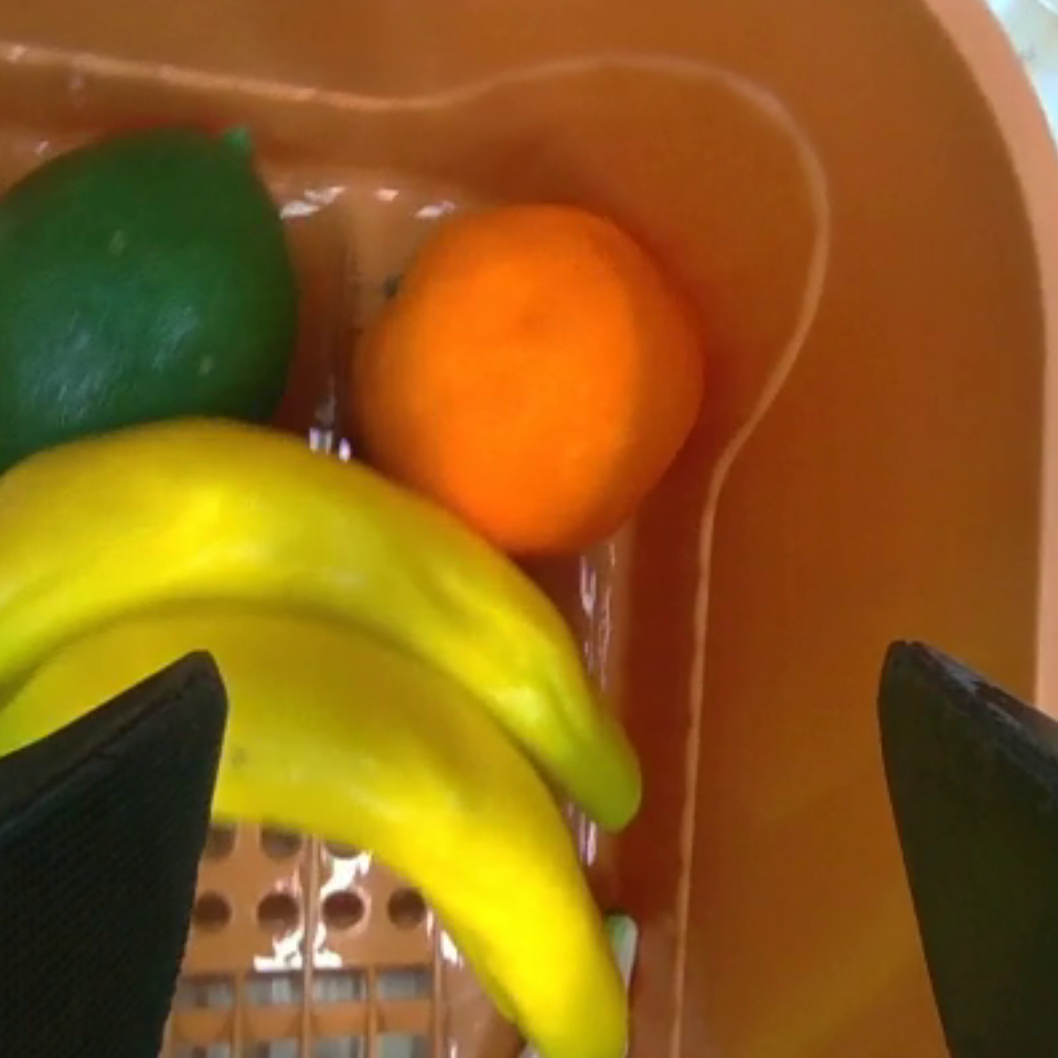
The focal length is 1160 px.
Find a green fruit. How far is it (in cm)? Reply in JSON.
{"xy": [118, 297], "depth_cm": 21.2}
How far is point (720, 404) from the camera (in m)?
0.251
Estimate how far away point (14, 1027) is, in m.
0.090
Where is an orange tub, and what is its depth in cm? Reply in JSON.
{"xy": [693, 57], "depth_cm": 19.2}
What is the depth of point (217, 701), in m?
0.143
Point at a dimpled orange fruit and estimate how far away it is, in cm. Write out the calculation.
Pixel: (527, 356)
Opposite edges: (446, 503), (626, 234)
Span in the image = √((626 − 446)² + (503 − 234)²) = 324 px
True span ≈ 6.6 cm
Distance = focal length × true span ÷ span in the image = 1160 × 6.6 ÷ 324 = 23.6 cm
